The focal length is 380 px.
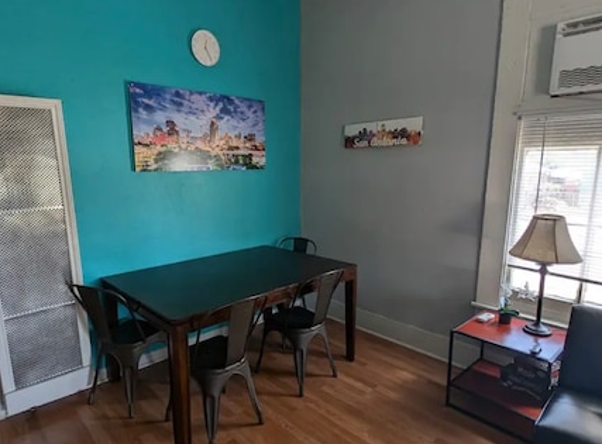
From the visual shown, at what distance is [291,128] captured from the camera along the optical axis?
382cm

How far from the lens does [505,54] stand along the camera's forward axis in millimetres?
2647

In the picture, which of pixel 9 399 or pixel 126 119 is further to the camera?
pixel 126 119

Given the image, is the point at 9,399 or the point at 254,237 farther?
the point at 254,237

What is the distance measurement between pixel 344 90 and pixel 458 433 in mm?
2713

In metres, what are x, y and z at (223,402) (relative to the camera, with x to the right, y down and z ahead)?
(-0.51, 1.17, 2.33)

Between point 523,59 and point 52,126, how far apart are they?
9.20ft

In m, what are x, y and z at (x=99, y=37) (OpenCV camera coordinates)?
(-1.30, -1.17, 2.44)

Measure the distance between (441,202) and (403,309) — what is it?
925 millimetres

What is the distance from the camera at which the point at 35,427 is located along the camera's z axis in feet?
6.45

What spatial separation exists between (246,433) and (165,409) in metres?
0.56

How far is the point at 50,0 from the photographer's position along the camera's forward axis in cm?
222

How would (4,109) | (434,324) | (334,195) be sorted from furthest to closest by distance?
(334,195) → (434,324) → (4,109)

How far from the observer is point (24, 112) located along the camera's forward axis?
6.63 ft

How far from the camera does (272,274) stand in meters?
2.62

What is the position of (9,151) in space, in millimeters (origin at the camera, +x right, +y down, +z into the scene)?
(-1608, -385, 1978)

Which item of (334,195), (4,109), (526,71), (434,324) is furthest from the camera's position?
(334,195)

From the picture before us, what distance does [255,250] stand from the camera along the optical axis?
340 centimetres

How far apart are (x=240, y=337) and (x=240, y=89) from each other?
7.25ft

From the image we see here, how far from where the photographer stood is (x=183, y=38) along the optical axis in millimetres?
2900

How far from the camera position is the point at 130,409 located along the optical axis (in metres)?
2.13

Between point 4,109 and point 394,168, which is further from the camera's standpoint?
point 394,168

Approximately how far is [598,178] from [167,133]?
2.69 metres
